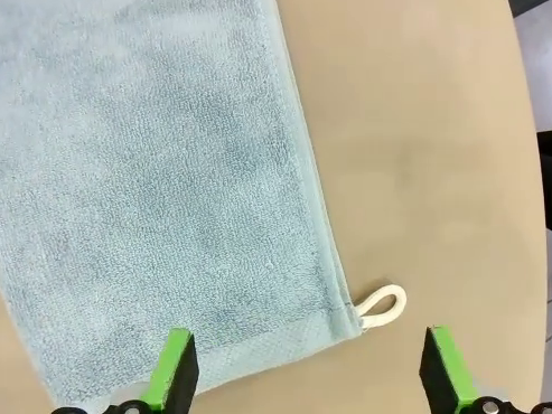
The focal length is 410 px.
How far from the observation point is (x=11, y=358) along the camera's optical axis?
0.178 metres

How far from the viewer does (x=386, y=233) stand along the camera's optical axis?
0.206 metres

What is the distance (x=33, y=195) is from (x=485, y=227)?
24.6cm

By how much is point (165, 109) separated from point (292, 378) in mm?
154

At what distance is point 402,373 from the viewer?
0.222 m

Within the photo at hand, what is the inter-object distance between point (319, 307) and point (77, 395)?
5.62 inches

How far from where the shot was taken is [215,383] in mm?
200

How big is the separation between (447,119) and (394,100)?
0.034 meters

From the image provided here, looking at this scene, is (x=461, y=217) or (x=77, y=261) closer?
(x=77, y=261)

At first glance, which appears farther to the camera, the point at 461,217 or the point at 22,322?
the point at 461,217

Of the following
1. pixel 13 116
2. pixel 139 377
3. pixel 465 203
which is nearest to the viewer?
pixel 13 116

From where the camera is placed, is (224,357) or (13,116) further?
(224,357)

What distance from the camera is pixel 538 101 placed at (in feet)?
3.839

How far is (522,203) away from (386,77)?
12.0 cm

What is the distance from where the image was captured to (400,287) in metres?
0.211

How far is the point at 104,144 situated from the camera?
17.4 centimetres

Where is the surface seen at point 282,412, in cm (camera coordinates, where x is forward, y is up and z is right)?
(21.1, -11.7, 0.3)

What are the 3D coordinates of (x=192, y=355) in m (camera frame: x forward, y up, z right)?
(0.126, -0.049, -0.028)

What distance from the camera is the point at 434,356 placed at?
113mm

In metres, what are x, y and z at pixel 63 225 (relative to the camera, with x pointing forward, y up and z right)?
(0.175, -0.007, -0.101)

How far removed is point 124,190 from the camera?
178 millimetres

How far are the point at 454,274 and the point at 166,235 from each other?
0.161 metres

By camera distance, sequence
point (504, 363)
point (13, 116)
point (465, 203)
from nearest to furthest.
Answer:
point (13, 116) < point (465, 203) < point (504, 363)
